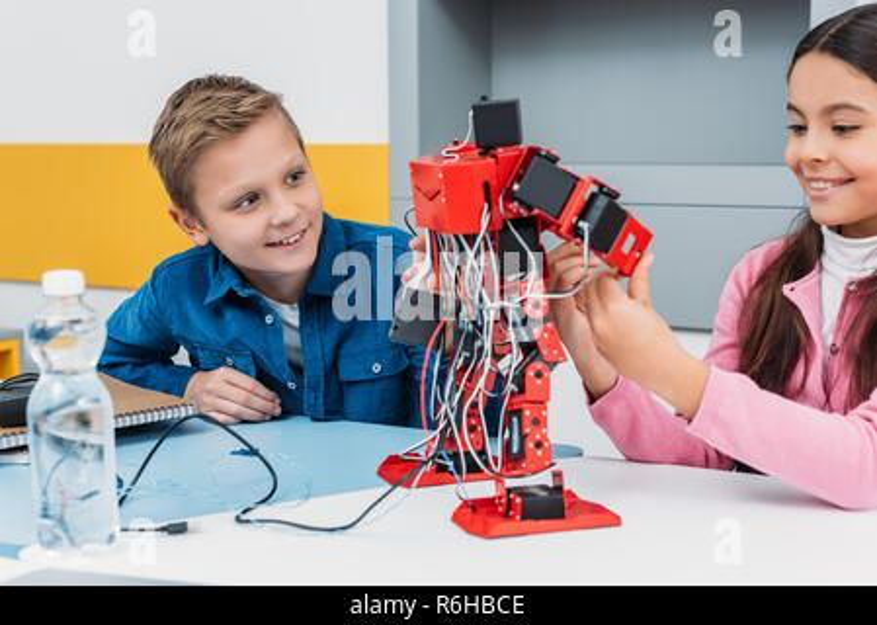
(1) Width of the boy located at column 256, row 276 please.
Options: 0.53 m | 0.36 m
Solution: 0.36 m
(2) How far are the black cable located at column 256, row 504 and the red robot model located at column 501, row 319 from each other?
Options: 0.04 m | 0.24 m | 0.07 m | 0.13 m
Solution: 0.24 m
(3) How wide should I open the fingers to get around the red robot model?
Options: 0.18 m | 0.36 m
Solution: 0.18 m
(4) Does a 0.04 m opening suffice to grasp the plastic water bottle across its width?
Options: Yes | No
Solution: No
